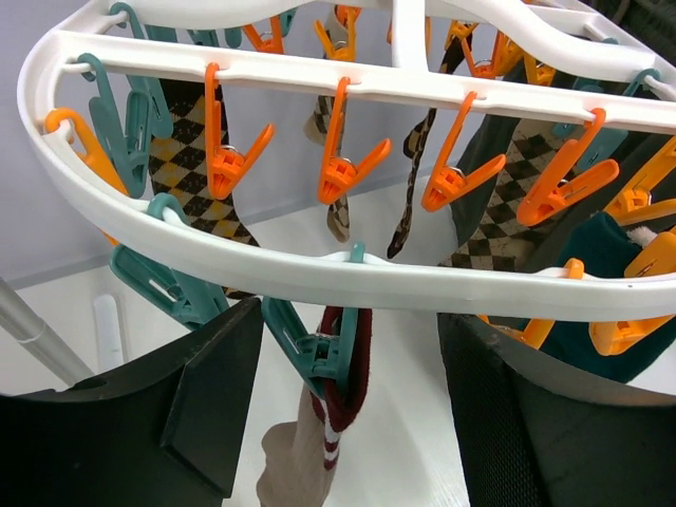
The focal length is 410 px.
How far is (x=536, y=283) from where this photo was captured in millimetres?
109

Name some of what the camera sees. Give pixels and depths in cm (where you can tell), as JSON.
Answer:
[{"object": "tan sock", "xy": [306, 470]}, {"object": "smooth teal clip", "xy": [317, 354], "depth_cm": 14.6}, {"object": "hanger", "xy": [317, 277]}]

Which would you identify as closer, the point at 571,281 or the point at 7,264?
the point at 571,281

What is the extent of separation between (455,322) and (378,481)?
47.6cm

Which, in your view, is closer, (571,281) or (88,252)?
(571,281)

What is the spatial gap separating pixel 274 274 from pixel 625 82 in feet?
0.891

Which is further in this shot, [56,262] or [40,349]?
[56,262]

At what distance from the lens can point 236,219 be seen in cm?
45.2

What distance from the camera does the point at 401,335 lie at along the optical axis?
2.107 feet

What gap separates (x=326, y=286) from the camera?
10.7 cm

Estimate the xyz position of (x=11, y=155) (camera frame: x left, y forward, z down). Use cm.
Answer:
(41.3, 50.7, -12.2)

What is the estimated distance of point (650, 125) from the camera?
0.672ft

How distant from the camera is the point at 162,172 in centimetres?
36.1

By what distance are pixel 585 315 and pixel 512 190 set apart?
0.332 meters

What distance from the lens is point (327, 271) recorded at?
10.5cm

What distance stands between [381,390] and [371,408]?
0.100 ft

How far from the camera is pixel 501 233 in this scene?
18.36 inches

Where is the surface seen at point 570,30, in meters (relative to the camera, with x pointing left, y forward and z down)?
(-0.170, 0.304, -0.167)
